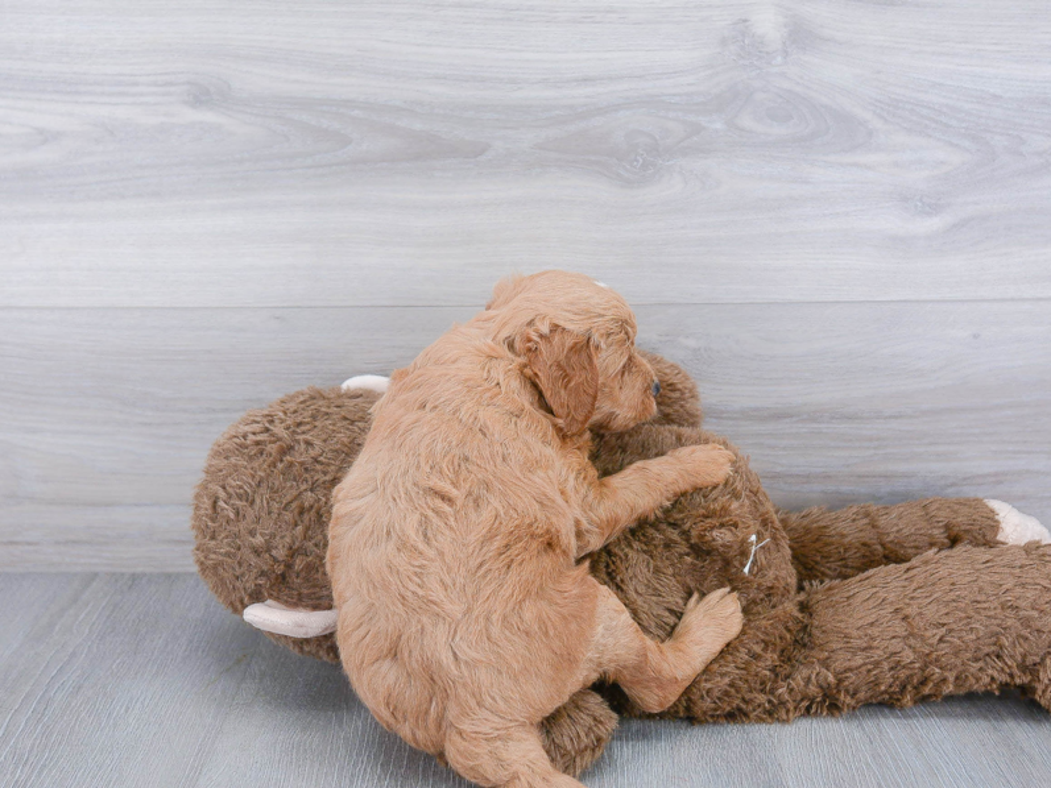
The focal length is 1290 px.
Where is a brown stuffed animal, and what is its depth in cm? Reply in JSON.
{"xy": [706, 542], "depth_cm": 85.1}
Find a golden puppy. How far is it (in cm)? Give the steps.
Location: (512, 540)
Edges: (492, 786), (532, 276)
Apparent span = sqrt((532 - 492)^2 + (786 - 276)^2) = 512 px
Actual span ≈ 30.9 cm
Depth = focal length * actual span / apparent span = 1290 * 30.9 / 512 = 77.9 cm
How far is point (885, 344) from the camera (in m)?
0.992
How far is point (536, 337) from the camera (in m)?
0.798
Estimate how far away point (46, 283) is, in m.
1.007
